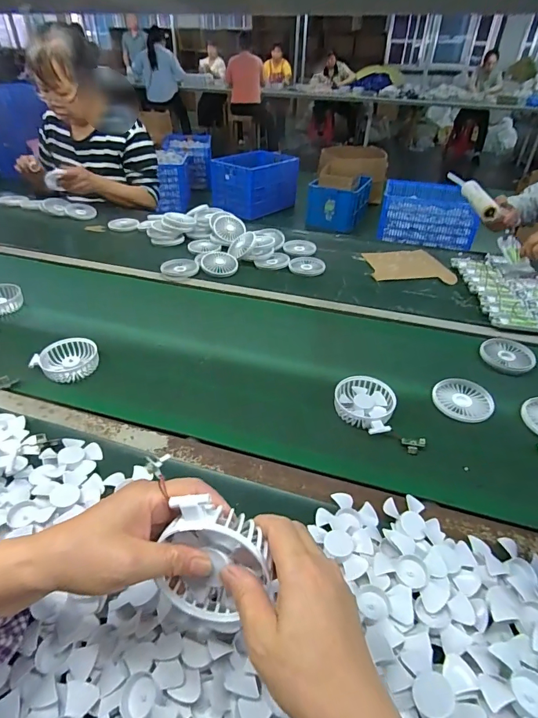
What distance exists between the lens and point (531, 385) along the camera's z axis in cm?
66.6

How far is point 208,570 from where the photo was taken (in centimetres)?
28.2

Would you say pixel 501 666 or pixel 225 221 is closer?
pixel 501 666

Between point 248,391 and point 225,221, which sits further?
point 225,221

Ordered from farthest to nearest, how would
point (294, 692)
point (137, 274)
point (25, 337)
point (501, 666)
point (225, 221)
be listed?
1. point (225, 221)
2. point (137, 274)
3. point (25, 337)
4. point (501, 666)
5. point (294, 692)

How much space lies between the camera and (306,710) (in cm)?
20.5

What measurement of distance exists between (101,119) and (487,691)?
1.72 m

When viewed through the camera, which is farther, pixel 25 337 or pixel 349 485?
pixel 25 337

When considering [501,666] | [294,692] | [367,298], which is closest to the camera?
[294,692]

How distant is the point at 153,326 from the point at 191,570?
57.7 centimetres

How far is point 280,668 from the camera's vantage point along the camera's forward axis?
8.56 inches

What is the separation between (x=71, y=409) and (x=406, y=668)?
53.2 centimetres

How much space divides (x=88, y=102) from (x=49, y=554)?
5.127 ft

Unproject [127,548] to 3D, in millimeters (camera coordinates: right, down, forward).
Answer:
(-93, 125, 259)

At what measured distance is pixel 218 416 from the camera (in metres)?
0.61

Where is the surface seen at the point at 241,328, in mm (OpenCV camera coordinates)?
(-55, -60, 784)

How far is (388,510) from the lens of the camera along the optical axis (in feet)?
1.49

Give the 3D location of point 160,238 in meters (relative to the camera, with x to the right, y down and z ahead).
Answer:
(-0.303, -0.339, 1.106)

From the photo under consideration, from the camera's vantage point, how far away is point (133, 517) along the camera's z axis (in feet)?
0.89

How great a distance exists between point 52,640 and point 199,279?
28.97 inches

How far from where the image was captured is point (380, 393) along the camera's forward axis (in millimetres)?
618

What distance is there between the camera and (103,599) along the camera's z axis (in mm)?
375

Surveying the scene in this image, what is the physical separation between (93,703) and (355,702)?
0.25 m
